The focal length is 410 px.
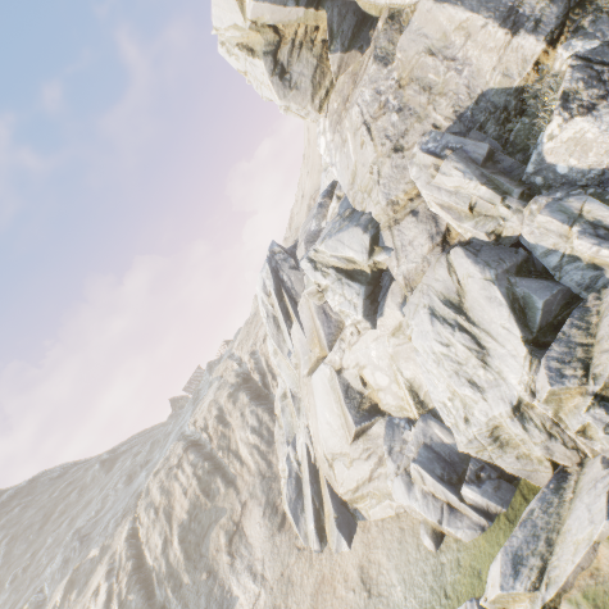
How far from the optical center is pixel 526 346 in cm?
1026

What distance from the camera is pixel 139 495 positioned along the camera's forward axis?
47.6 m

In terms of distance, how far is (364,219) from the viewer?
57.1ft

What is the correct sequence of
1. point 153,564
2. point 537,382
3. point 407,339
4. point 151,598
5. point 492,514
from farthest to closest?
point 153,564, point 151,598, point 407,339, point 492,514, point 537,382

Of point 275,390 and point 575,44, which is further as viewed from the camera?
point 275,390

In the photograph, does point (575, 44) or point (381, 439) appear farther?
point (381, 439)

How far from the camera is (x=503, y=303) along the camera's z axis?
35.8 ft

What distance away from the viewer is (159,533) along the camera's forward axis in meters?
33.8

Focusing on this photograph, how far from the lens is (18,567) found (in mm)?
65737

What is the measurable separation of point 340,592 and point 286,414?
36.8 feet

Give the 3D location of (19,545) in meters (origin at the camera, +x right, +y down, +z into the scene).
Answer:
(-50.21, 42.30, 73.38)

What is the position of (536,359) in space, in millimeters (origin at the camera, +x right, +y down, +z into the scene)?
(5611, 1308, 10121)

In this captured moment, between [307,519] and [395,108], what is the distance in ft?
66.1

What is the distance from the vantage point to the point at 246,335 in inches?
1959

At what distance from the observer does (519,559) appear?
10123 mm

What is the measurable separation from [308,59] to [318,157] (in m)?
32.5

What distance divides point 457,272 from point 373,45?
10804 millimetres

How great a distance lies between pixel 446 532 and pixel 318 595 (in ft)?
27.1

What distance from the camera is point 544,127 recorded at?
1112 cm

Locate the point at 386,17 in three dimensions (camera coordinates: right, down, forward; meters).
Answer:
(3.31, -11.61, 16.09)

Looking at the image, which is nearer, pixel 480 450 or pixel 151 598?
pixel 480 450

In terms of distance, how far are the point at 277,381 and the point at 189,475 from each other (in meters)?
12.1

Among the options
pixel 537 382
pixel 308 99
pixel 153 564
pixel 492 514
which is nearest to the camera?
pixel 537 382
